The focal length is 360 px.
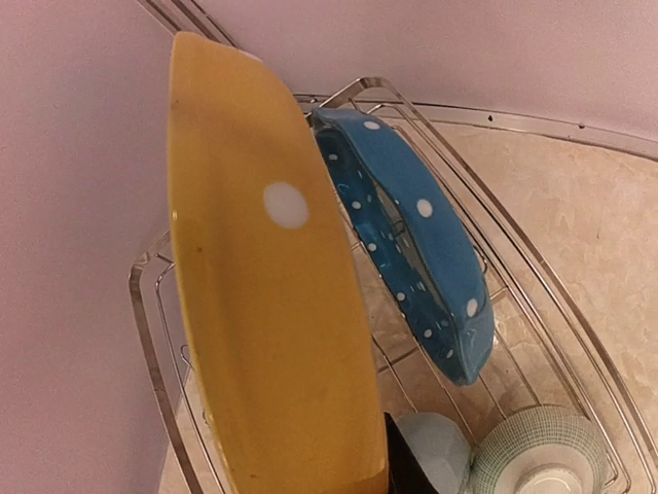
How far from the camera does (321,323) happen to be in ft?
0.221

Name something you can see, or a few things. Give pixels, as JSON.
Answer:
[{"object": "blue white-dotted plate", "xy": [411, 257]}]

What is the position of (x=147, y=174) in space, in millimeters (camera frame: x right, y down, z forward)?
(-197, -79, 353)

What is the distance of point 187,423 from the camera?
38.4cm

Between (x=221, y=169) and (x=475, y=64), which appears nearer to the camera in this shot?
(x=221, y=169)

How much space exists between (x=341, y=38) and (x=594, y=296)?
0.341 m

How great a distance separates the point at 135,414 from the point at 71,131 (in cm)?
33.6

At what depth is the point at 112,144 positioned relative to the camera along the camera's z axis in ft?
1.002

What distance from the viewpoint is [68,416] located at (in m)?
0.293

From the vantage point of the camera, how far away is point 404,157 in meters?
0.147

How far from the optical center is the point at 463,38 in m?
0.272

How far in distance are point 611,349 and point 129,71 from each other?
20.33 inches

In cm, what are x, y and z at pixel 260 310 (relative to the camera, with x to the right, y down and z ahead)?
(-1.2, 1.1, 6.2)

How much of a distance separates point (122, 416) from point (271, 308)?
0.431 metres

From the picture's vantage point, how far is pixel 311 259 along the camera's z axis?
7.0cm

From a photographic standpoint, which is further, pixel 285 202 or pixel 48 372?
pixel 48 372

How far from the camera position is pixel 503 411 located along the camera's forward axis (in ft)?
0.856
